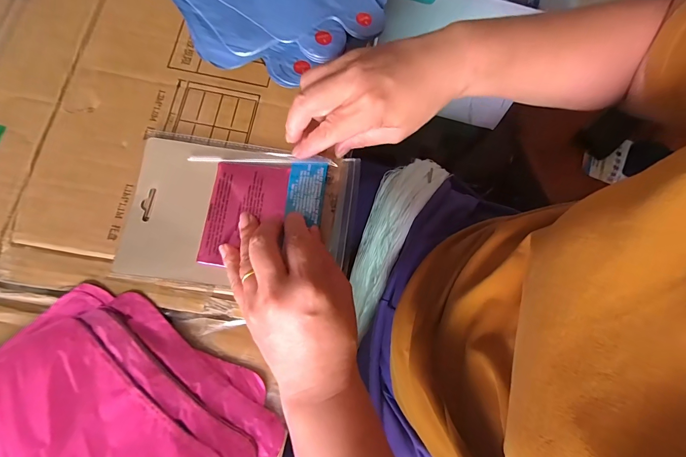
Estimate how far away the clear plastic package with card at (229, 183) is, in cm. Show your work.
Opposite edges: (131, 203), (350, 232)
Physical size ≈ 18.4 cm
Size in pixels = √((350 − 131)² + (232 − 203)²) = 221 px
Focal length ≈ 330 px
Distance = focal length × physical size ÷ size in pixels = 330 × 18.4 ÷ 221 = 27.5 cm
